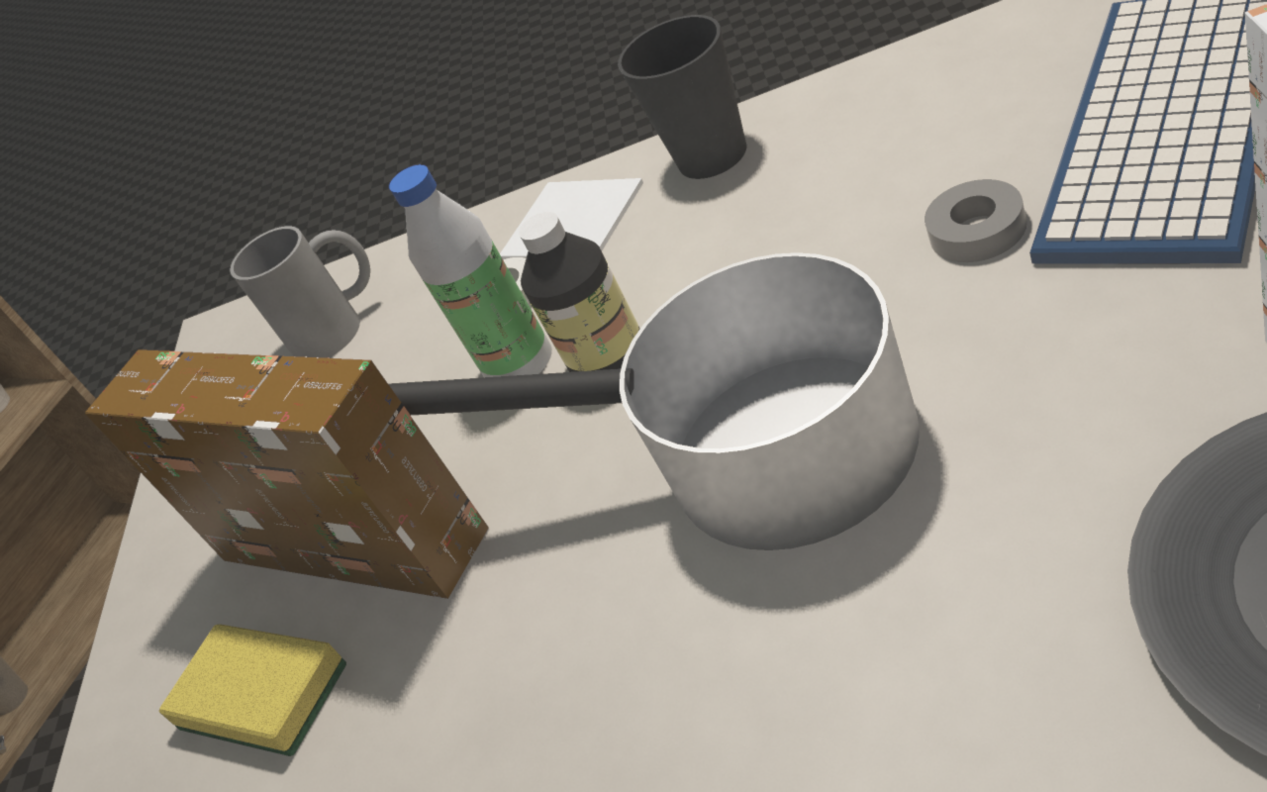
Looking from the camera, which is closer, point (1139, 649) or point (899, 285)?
point (1139, 649)

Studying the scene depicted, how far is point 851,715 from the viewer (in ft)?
2.249

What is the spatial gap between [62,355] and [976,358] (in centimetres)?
237.4

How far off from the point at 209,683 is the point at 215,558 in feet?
0.499

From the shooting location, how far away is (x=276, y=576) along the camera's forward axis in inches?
36.98

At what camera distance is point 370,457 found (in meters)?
0.788

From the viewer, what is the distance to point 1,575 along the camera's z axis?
6.779 ft

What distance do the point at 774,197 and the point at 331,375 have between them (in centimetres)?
42.0

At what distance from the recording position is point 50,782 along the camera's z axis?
72.03 inches

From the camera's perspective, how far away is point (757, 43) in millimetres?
2561

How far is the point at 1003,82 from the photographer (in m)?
1.035

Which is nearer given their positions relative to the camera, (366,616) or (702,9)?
(366,616)

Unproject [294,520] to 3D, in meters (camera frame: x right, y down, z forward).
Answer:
(-0.228, 0.084, 0.861)

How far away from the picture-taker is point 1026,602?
69.4cm

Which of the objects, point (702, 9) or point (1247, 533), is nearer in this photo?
point (1247, 533)

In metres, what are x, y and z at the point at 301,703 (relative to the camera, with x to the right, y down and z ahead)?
(-0.211, 0.196, 0.814)

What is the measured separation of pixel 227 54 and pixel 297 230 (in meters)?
2.802
